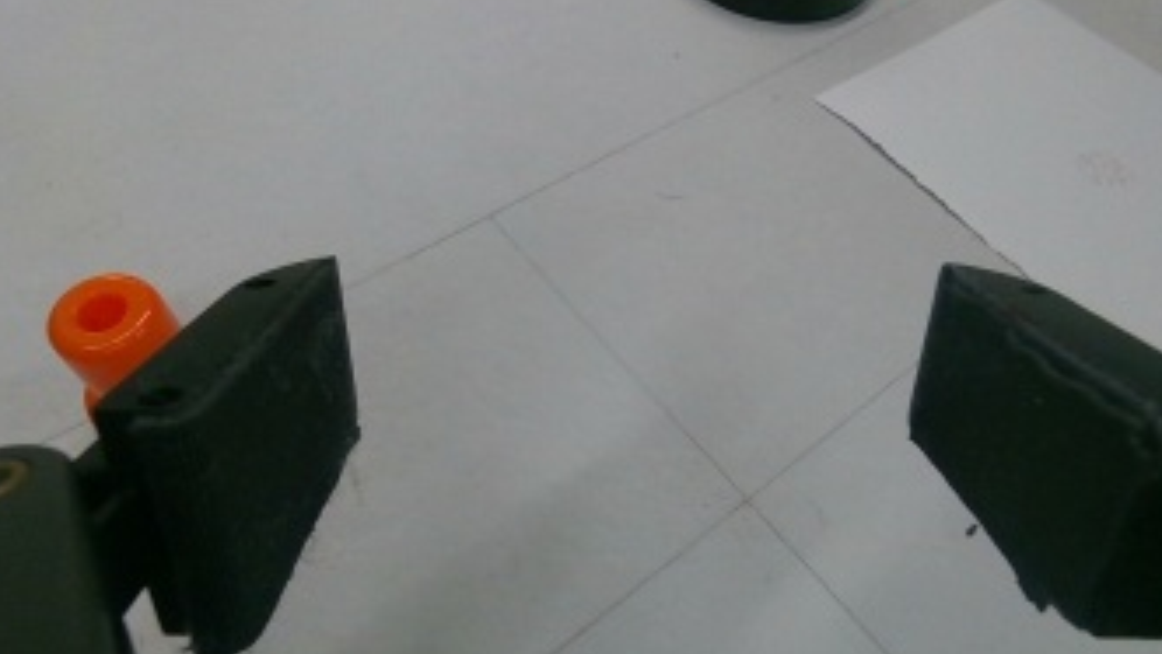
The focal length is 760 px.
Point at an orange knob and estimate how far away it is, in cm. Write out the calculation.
Position in the image: (113, 323)
Edges: (66, 361), (150, 287)
Size in the image = √((150 - 66)² + (361 - 287)²) = 112 px
Physical size ≈ 1.7 cm
Distance from the camera = focal length × physical size / size in the image = 760 × 1.7 / 112 = 11.5 cm
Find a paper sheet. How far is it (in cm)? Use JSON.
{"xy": [1153, 211], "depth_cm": 20.5}
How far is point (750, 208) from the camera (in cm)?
19.4
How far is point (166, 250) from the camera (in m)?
0.172
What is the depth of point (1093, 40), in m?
0.244
